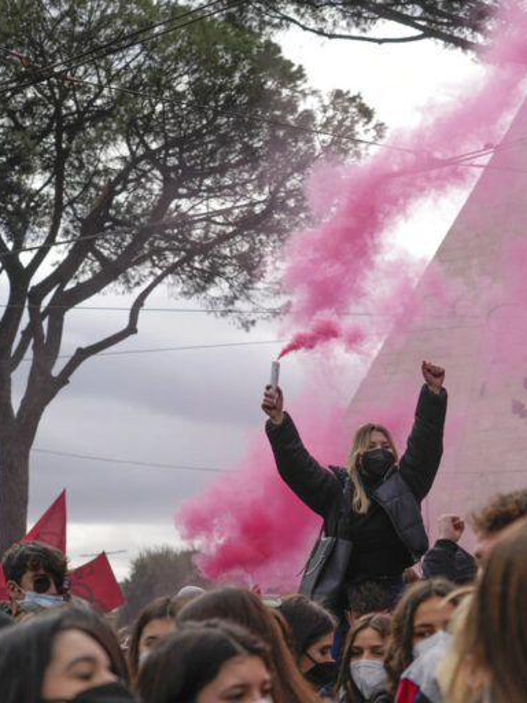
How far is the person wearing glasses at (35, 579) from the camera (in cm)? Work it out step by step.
Edge pixels: (33, 540), (33, 611)
Physical span ≈ 29.1 cm
Span in pixels = 611 − 540 = 71 px
Focal length ≈ 1310 px
Distance = focal length × physical span ÷ span in pixels = 1310 × 29.1 ÷ 71 = 536.9 cm
